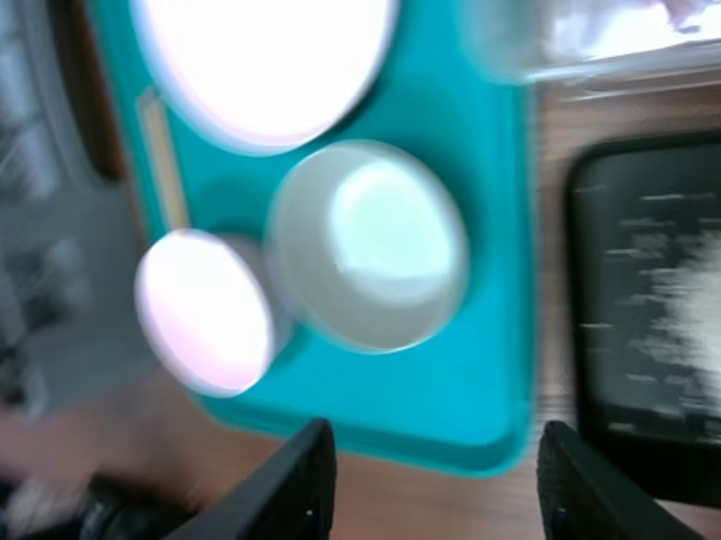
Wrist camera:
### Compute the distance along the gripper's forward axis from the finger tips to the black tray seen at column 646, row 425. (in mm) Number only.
152

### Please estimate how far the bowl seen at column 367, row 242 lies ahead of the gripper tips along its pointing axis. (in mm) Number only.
225

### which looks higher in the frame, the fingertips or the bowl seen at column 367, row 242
The bowl seen at column 367, row 242

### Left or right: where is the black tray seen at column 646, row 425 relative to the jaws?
right

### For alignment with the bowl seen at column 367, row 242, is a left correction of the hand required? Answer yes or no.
Yes

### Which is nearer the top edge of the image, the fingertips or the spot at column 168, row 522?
The fingertips

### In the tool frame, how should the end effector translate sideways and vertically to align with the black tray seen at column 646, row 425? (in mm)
right: 125 / down: 133

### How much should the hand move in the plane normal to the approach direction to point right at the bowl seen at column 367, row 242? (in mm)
left: 46 / down: 46

